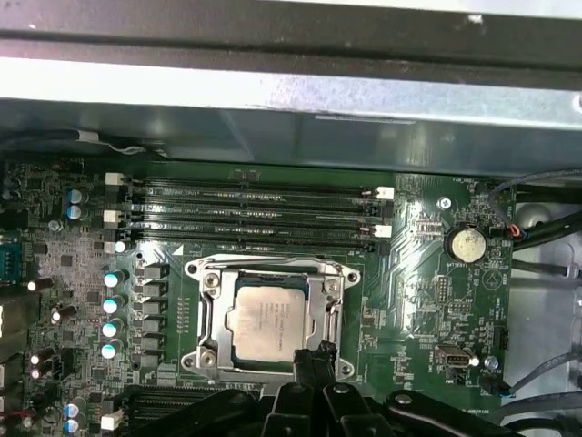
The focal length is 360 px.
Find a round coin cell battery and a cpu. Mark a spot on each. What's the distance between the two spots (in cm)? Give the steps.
Round coin cell battery: pixel (466, 242), depth ≈ 21.0 cm
Cpu: pixel (268, 320), depth ≈ 20.7 cm
Gap across the image ≈ 12.3 cm
Depth gap = 21.0 - 20.7 = 0.3 cm
Distance = sqrt(gap across the image^2 + depth gap^2) = sqrt(12.3^2 + 0.3^2) = 12.3 cm
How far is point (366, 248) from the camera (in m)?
0.210
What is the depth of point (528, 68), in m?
0.062
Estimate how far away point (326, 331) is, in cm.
21.0
